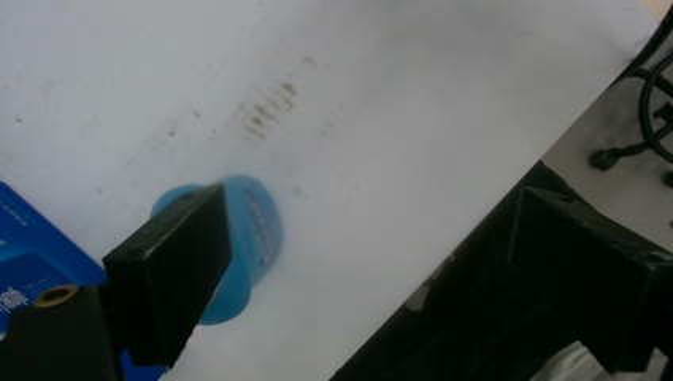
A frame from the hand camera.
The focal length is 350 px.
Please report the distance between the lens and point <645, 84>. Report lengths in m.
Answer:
Point <645, 84> sits about 1.024 m away.
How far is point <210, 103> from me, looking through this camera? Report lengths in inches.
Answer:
13.6 in, roughly.
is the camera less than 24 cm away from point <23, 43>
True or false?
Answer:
false
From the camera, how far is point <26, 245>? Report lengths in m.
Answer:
About 0.301 m.
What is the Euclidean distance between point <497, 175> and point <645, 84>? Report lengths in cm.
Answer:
Best guess: 104.7 cm.
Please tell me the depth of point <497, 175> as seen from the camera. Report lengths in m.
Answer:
It's about 0.362 m away.
